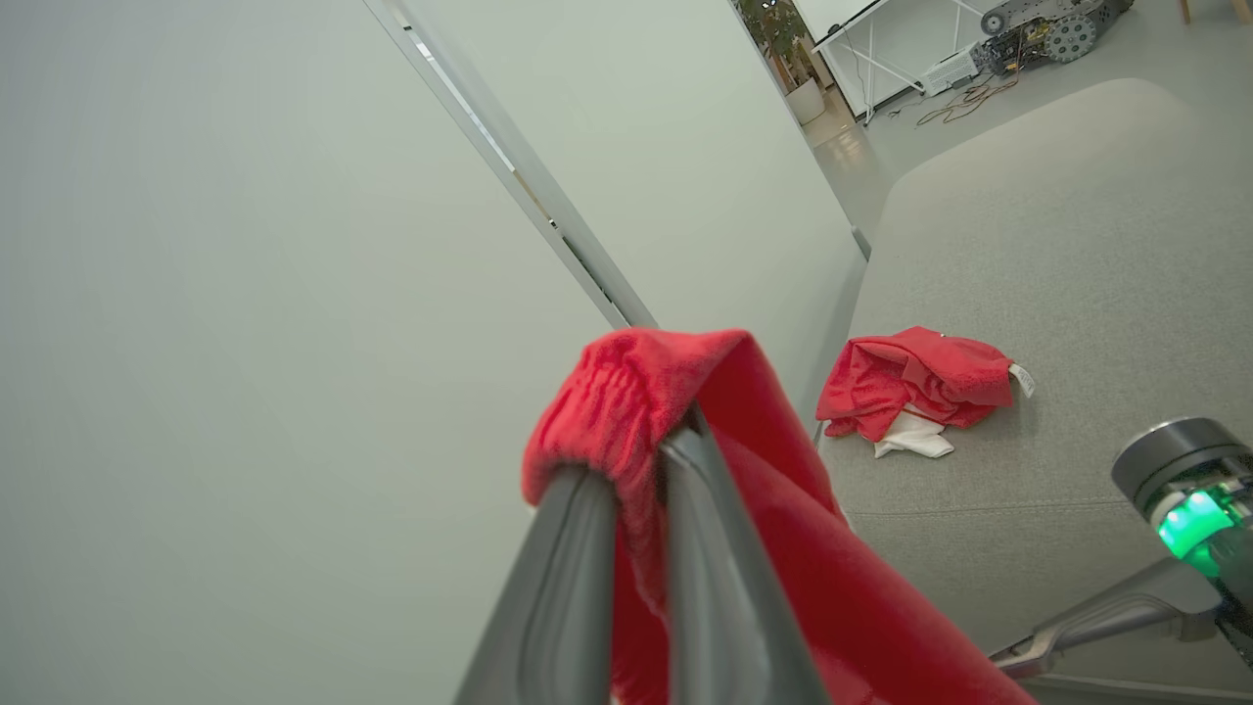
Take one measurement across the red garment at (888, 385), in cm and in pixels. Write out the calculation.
Real size ≈ 19.9 cm
Endpoints: (820, 396), (1008, 366)
Size in the image = √((1008 - 820)² + (396 - 366)²) = 190 px
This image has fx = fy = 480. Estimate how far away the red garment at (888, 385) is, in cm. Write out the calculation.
Distance = focal length × real size / size in the image = 480 × 19.9 / 190 = 50.3 cm
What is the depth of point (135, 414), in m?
0.358
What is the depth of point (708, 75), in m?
1.132
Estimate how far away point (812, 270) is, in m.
1.258
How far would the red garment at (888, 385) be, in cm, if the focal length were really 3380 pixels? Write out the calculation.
Distance = focal length × real size / size in the image = 3380 × 19.9 / 190 = 354.0 cm
